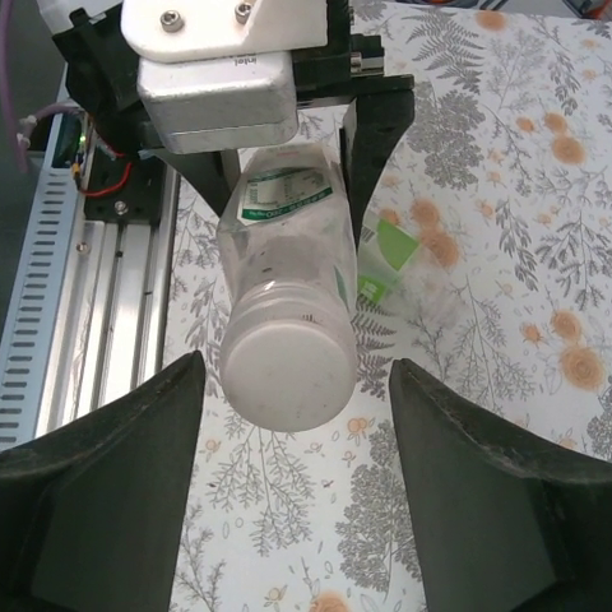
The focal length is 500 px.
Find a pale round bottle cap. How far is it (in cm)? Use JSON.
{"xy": [287, 370], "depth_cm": 14.3}
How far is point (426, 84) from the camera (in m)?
0.589
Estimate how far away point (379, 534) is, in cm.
38.7
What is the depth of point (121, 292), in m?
0.447
